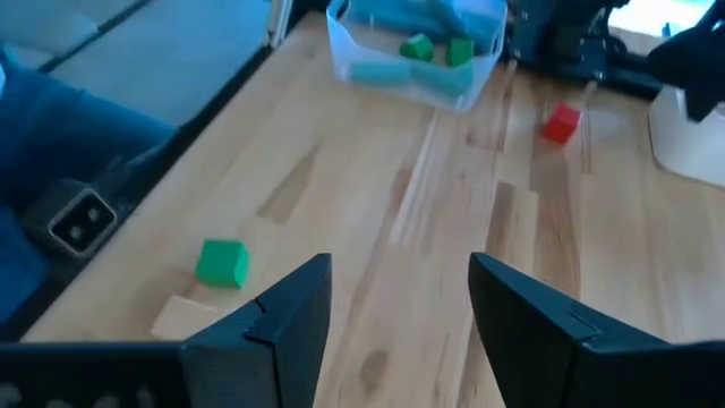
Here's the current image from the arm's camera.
the green cube at pixel <222, 265> less than 10 centimetres from the end effector fingertips
(a) No (b) Yes
(a)
My fingers need to get to the plain light-wood block at pixel <187, 316>. Left or right, up or down, forward or back, by how much each?
(a) right 14.0 centimetres / up 10.9 centimetres / forward 11.8 centimetres (b) right 14.0 centimetres / down 10.9 centimetres / forward 11.8 centimetres (c) left 14.0 centimetres / down 10.9 centimetres / forward 11.8 centimetres (d) left 14.0 centimetres / up 10.9 centimetres / forward 11.8 centimetres
(c)
Looking down the gripper's axis, how far ahead of the tips is the red block at pixel <560, 128>?
(a) 22.8 centimetres (b) 32.8 centimetres
(b)
Relative to where the hand is now, is the red block at pixel <560, 128> left or right?
(a) right (b) left
(a)
